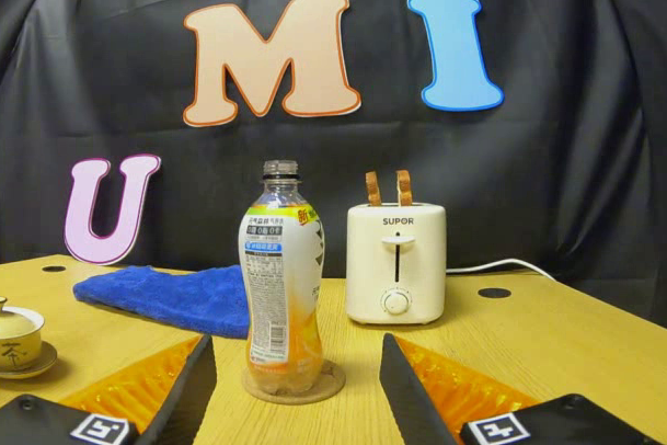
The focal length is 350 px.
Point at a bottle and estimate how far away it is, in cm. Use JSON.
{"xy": [282, 227], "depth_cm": 23.1}
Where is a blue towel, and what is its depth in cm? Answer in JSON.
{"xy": [194, 300], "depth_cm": 43.9}
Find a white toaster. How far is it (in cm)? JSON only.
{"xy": [393, 232], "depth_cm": 39.3}
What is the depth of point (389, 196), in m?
0.65
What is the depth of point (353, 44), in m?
0.66
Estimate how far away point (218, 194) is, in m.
0.73
